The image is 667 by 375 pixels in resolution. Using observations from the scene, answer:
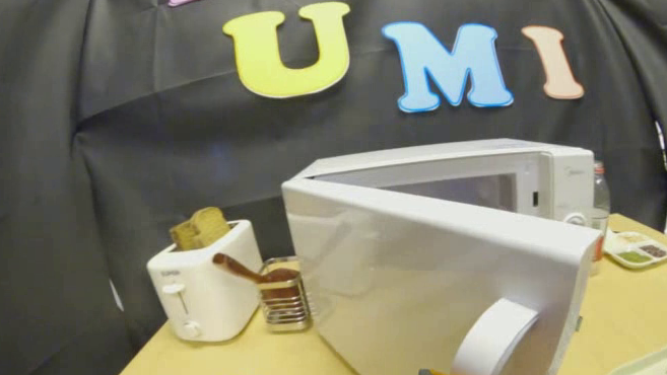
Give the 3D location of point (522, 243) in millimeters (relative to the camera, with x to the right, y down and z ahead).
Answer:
(83, 25, 123)

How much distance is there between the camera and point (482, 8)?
2.691 ft

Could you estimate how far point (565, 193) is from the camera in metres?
0.375

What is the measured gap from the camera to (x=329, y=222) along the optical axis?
301 mm

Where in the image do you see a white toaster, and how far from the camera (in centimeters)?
(204,290), 44.9 centimeters

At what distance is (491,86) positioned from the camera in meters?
0.839

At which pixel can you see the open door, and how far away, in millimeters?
[417,290], 195 millimeters

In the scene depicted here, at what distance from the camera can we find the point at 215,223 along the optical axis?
581 millimetres

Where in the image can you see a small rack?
(286, 295)

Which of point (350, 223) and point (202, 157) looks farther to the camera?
point (202, 157)

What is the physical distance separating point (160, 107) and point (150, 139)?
0.336ft

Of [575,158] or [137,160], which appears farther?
[137,160]

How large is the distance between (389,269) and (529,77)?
37.89 inches

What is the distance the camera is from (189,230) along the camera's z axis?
532mm

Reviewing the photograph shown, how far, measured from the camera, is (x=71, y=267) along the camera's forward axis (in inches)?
24.40

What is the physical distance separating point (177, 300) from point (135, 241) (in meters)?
0.463

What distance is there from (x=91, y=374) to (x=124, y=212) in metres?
0.538

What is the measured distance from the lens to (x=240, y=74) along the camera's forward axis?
80.8 centimetres

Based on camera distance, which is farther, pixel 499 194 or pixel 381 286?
pixel 499 194

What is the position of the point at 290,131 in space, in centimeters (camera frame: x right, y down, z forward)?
(-11.0, -16.9, 82.9)
